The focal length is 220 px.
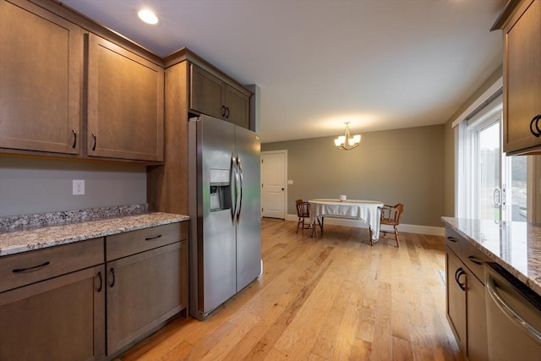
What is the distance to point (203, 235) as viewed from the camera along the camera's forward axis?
1.83 metres

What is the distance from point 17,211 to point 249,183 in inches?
68.6

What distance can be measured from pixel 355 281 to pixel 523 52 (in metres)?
2.39

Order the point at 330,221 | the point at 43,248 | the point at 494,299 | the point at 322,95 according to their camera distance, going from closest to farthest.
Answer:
the point at 494,299
the point at 43,248
the point at 322,95
the point at 330,221

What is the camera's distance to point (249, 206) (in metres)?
2.38

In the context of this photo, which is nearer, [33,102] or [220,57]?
[33,102]

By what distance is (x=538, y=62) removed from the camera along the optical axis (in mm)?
1097

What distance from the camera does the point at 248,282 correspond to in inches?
93.7

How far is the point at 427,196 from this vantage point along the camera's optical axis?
479cm

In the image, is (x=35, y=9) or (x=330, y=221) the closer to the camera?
(x=35, y=9)

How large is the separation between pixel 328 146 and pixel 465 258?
188 inches

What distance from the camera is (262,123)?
4496 millimetres

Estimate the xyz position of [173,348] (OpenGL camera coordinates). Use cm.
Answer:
(-69, -120, -155)

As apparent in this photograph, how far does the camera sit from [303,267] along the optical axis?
2986mm

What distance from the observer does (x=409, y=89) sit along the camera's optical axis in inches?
112

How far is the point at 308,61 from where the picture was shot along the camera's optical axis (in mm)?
2186

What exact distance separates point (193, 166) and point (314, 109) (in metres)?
2.54

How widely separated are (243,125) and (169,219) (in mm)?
1414

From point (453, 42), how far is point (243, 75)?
1989mm

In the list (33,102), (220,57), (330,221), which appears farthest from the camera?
(330,221)

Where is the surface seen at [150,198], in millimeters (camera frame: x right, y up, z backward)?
(-1201, -177, -2168)

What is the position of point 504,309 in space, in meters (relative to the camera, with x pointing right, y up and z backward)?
(0.85, -0.47, -0.79)

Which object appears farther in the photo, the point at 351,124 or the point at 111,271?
the point at 351,124
